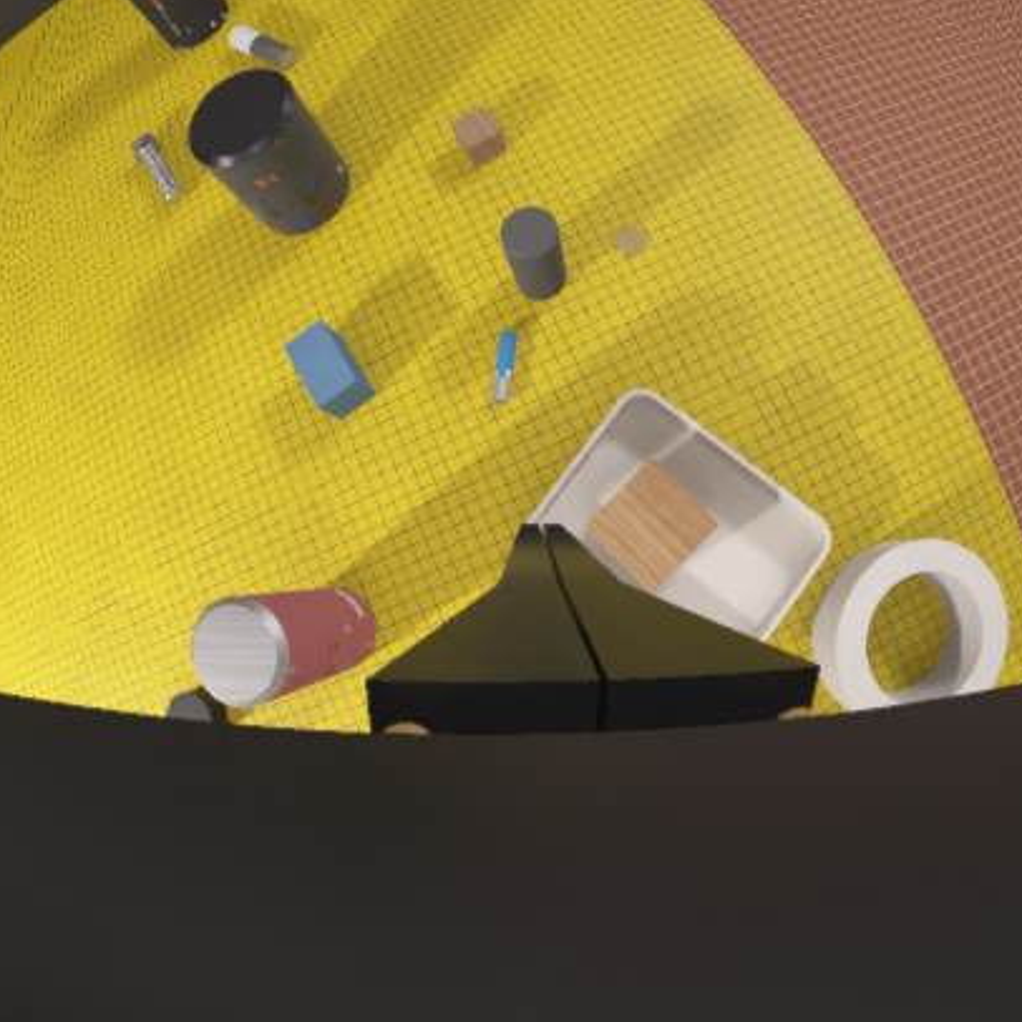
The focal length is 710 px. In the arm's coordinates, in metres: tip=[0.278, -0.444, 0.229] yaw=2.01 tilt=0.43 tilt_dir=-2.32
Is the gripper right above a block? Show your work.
Block: at (650, 524)
Where the gripper would land: (584, 550)
Gap right in the image ≈ 0.036 m
Gap up in the image ≈ 0.013 m
Image right, in the arm's axes = (cos(yaw), sin(yaw)) = (cos(2.01), sin(2.01)) = (-0.425, 0.905)
Image up, in the arm's axes = (-sin(yaw), cos(yaw)) = (-0.905, -0.425)
Move = gap right × image right + gap up × image up = 0.036 × (-0.425, 0.905) + 0.013 × (-0.905, -0.425) = (-0.027, 0.027) m
Target = tip + move = (0.278, -0.444) + (-0.027, 0.027) = (0.251, -0.417) m
Length of the move = √((-0.027)² + 0.027²) = 0.038 m
Lined up (within 0.02 m)? 0.038 ≥ 0.02, so no
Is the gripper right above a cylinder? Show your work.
Cylinder: at (534, 252)
Where the gripper would land: (584, 550)
Gap right in the image ≈ -0.022 m
Gap up in the image ≈ 0.158 m
Image right, in the arm's axes = (cos(yaw), sin(yaw)) = (cos(2.01), sin(2.01)) = (-0.425, 0.905)
Image up, in the arm's axes = (-sin(yaw), cos(yaw)) = (-0.905, -0.425)
Move = gap right × image right + gap up × image up = -0.022 × (-0.425, 0.905) + 0.158 × (-0.905, -0.425) = (-0.134, -0.087) m
Target = tip + move = (0.278, -0.444) + (-0.134, -0.087) = (0.144, -0.531) m
Length of the move = √((-0.134)² + (-0.087)²) = 0.160 m
Lined up (within 0.02 m)? 0.160 ≥ 0.02, so no
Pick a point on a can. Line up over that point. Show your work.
Can: at (280, 643)
Where the gripper would land: (584, 550)
Gap right in the image ≈ -0.130 m
Gap up in the image ≈ -0.044 m
Image right, in the arm's axes = (cos(yaw), sin(yaw)) = (cos(2.01), sin(2.01)) = (-0.425, 0.905)
Image up, in the arm's axes = (-sin(yaw), cos(yaw)) = (-0.905, -0.425)
Move = gap right × image right + gap up × image up = -0.130 × (-0.425, 0.905) + (-0.044) × (-0.905, -0.425) = (0.095, -0.099) m
Target = tip + move = (0.278, -0.444) + (0.095, -0.099) = (0.373, -0.543) m
Length of the move = √(0.095² + (-0.099)²) = 0.137 m
Lined up before the move (within 0.02 m)? 0.137 ≥ 0.02, so no
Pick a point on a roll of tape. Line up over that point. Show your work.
Roll of tape: at (962, 607)
Where the gripper would land: (584, 550)
Gap right in the image ≈ 0.228 m
Gap up in the image ≈ -0.041 m
Image right, in the arm's axes = (cos(yaw), sin(yaw)) = (cos(2.01), sin(2.01)) = (-0.425, 0.905)
Image up, in the arm's axes = (-sin(yaw), cos(yaw)) = (-0.905, -0.425)
Move = gap right × image right + gap up × image up = 0.228 × (-0.425, 0.905) + (-0.041) × (-0.905, -0.425) = (-0.060, 0.224) m
Target = tip + move = (0.278, -0.444) + (-0.060, 0.224) = (0.218, -0.220) m
Length of the move = √((-0.060)² + 0.224²) = 0.232 m
Lined up before the move (within 0.02 m)? 0.232 ≥ 0.02, so no
